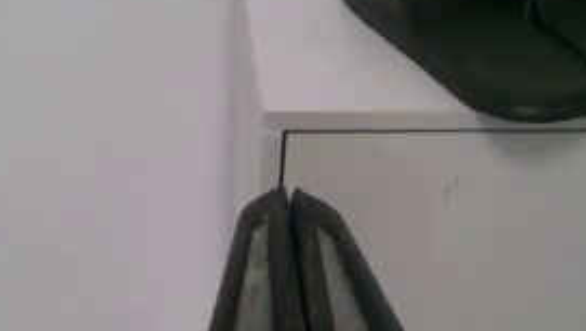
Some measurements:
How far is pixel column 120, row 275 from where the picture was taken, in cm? That's 67.3 cm.
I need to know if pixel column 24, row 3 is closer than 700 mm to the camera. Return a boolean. True
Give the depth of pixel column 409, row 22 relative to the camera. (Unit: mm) Looks like 362 mm.
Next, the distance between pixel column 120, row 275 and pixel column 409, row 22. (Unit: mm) Somewhere around 423 mm.
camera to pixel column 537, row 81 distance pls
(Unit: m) Its depth is about 0.321 m.
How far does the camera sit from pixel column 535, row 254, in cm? The depth is 37.0 cm.
